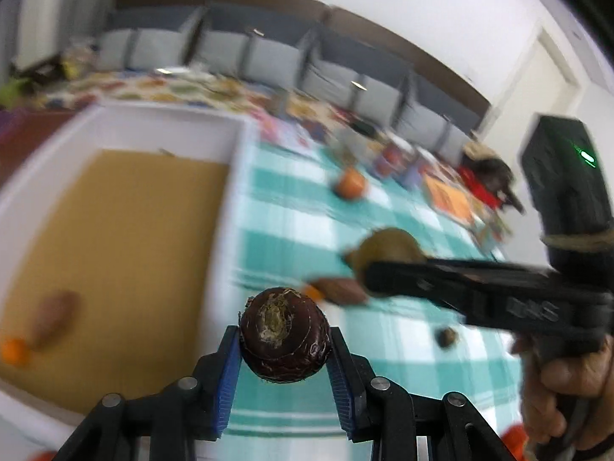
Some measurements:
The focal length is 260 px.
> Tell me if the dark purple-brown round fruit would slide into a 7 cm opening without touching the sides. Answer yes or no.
yes
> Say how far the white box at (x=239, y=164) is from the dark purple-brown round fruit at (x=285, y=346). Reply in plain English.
The actual distance between the white box and the dark purple-brown round fruit is close to 27 cm.
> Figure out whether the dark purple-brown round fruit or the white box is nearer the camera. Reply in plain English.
Between the dark purple-brown round fruit and the white box, the nearer to the camera turns out to be the dark purple-brown round fruit.
